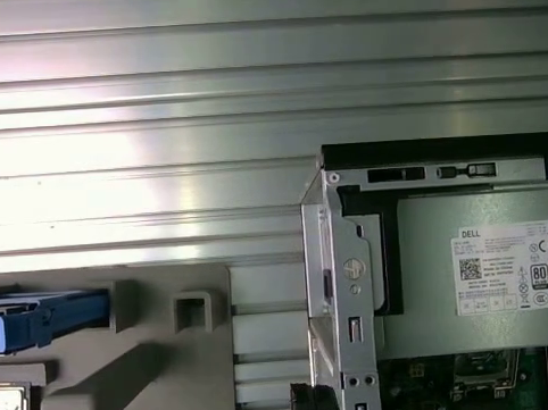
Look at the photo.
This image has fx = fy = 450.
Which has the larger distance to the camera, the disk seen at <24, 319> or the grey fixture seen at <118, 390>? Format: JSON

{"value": "grey fixture"}

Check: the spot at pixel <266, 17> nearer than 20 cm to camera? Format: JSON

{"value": false}

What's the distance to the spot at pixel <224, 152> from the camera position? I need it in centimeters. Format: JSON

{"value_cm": 38.1}

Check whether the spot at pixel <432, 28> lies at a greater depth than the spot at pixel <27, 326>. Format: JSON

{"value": true}

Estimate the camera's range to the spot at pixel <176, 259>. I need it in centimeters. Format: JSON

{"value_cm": 37.1}

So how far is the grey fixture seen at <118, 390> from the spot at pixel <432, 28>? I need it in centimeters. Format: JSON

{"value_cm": 37.2}

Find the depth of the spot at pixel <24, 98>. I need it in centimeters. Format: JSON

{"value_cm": 38.6}

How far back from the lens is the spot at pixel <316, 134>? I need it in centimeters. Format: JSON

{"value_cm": 38.2}

